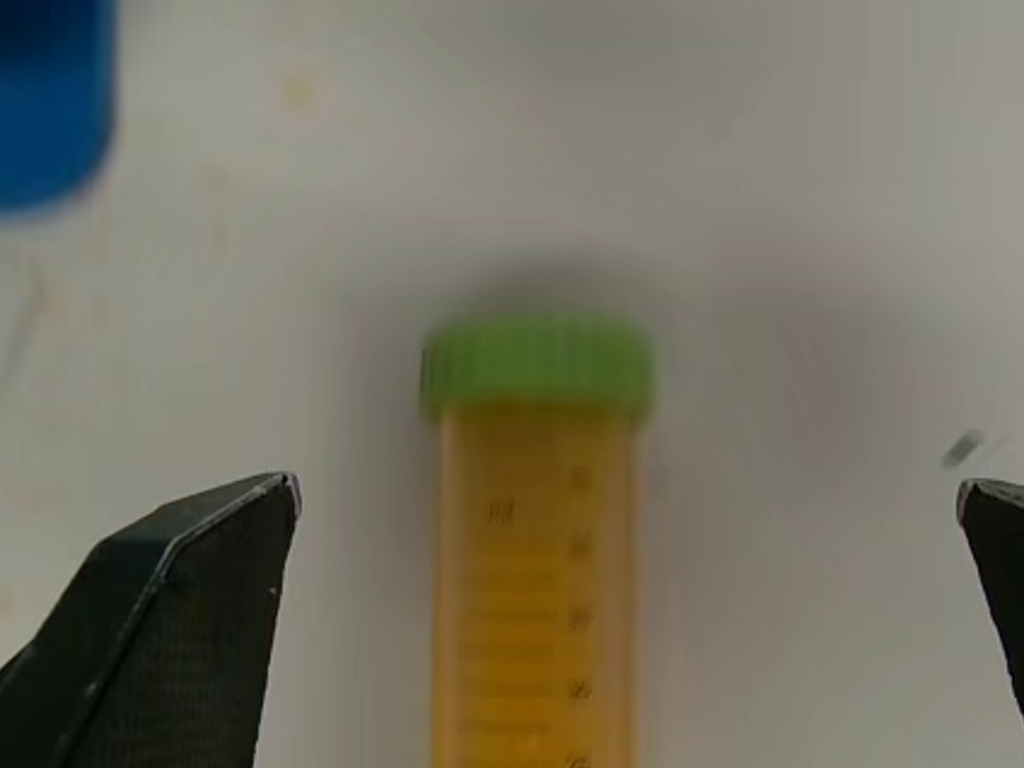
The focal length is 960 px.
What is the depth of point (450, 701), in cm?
14.5
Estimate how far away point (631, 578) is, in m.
0.151
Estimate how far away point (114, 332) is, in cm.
17.5
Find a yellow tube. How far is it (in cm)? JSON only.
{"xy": [534, 578], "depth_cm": 14.5}
